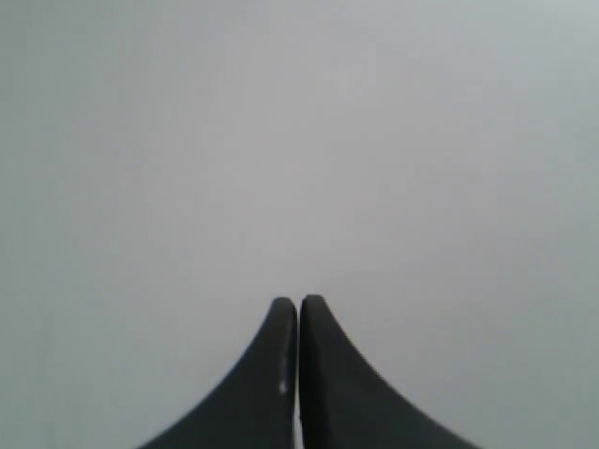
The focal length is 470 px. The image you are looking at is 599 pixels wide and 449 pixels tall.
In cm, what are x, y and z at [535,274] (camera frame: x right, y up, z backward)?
(15.8, -3.4, -31.9)

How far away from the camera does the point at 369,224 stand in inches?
13.14

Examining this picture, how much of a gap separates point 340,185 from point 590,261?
0.17m

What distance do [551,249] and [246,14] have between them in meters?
0.29

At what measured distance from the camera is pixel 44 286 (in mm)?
336

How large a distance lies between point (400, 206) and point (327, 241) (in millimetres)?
58

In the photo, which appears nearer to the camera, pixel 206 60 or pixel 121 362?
pixel 121 362

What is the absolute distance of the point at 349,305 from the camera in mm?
322

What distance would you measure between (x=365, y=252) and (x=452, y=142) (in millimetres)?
106

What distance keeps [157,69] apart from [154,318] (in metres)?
0.19

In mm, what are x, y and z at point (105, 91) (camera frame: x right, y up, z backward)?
(-153, 105, -367)

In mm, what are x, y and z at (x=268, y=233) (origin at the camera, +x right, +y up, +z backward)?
(-23, -7, -336)

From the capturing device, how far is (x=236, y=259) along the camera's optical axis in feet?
1.09

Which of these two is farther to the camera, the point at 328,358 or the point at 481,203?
the point at 481,203

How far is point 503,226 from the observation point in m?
0.33

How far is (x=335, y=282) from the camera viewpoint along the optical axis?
12.82 inches

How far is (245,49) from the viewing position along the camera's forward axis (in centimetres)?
37.0

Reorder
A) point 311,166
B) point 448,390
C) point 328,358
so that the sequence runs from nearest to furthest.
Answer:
point 328,358
point 448,390
point 311,166

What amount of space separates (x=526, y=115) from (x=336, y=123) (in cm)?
14.0

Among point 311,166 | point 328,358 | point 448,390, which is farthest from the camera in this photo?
point 311,166

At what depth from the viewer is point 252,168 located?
1.142 feet

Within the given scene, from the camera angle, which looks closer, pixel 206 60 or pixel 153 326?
pixel 153 326

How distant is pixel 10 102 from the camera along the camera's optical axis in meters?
0.37
